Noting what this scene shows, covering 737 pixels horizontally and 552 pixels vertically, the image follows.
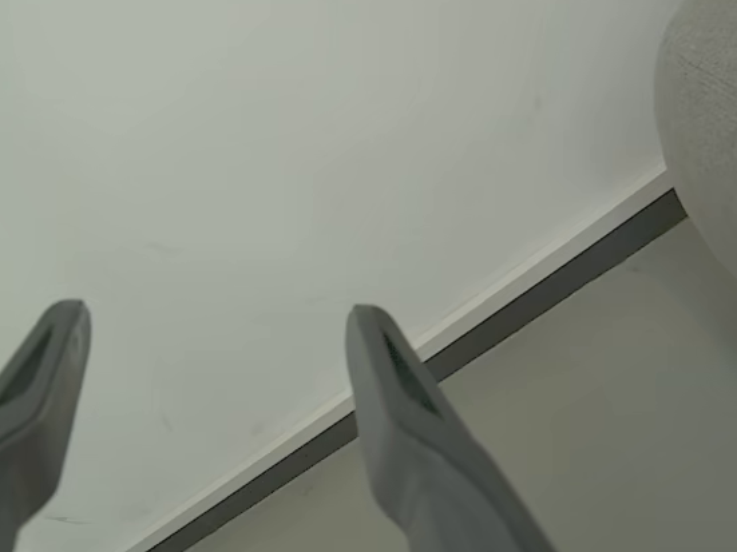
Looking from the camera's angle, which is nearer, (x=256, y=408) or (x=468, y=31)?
(x=468, y=31)

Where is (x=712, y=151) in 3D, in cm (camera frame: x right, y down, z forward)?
(17.4, -6.4, 38.0)

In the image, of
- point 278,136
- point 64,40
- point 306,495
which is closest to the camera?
point 64,40

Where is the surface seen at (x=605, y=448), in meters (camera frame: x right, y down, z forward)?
(0.211, 0.158, 0.653)

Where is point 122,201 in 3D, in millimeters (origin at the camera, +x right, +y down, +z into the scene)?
(-255, -79, 653)

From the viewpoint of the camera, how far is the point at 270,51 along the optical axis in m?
0.60

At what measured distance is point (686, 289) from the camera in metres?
0.70

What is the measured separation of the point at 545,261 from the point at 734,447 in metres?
0.25

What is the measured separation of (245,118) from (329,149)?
0.292ft

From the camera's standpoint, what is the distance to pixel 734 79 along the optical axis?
0.35 metres

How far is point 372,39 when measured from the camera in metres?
0.61

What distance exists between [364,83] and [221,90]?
0.13 meters

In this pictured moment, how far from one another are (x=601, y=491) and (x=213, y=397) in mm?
438

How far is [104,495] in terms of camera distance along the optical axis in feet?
2.90

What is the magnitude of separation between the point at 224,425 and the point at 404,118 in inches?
17.77

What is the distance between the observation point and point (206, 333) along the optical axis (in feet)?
2.49

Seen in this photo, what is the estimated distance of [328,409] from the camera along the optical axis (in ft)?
2.76

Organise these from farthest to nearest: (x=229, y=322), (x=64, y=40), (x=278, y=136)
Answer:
(x=229, y=322) > (x=278, y=136) > (x=64, y=40)

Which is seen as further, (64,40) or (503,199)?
(503,199)

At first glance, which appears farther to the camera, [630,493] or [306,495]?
[306,495]

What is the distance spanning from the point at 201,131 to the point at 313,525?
1.670 ft

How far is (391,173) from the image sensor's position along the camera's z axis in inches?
26.93

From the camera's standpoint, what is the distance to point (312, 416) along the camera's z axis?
847 mm
